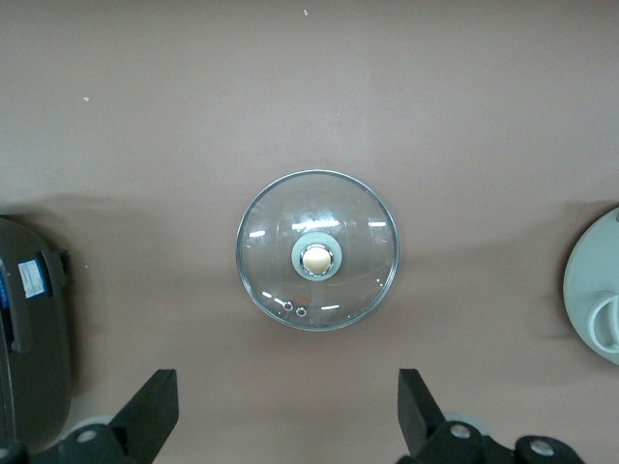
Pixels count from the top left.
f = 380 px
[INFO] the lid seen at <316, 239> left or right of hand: right
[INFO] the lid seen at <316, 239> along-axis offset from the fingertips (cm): 39
